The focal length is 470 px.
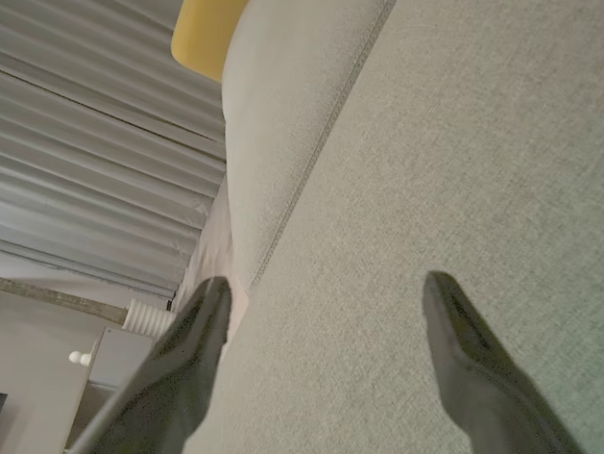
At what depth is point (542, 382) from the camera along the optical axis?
5.62 inches

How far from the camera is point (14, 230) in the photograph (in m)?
3.886

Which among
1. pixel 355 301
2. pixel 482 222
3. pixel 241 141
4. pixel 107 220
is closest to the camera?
pixel 482 222

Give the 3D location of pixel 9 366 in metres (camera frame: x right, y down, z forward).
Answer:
(-1.855, 0.887, 2.999)

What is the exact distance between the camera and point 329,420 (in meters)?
0.238

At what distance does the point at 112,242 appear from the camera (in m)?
4.050

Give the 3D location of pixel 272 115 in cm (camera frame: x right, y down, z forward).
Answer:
(-4.6, -17.2, 75.3)

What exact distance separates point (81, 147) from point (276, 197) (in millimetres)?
3523

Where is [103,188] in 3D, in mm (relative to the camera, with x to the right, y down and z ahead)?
(-1585, -306, 3865)

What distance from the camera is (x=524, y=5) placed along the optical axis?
0.691 feet

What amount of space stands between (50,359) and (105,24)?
233.5cm

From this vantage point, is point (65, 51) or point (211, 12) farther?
point (65, 51)

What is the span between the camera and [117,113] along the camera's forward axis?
3.666 m

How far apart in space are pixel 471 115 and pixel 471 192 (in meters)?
0.041

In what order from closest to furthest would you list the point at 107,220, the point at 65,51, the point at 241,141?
the point at 241,141 < the point at 65,51 < the point at 107,220

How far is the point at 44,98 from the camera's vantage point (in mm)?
3549

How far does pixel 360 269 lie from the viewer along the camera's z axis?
0.258 m

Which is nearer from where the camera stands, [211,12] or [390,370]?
[390,370]

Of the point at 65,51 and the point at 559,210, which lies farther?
the point at 65,51

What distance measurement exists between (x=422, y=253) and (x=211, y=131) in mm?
3761

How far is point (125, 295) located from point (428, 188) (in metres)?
4.210

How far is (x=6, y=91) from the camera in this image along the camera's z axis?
348.9 centimetres

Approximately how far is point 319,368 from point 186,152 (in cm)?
376.3
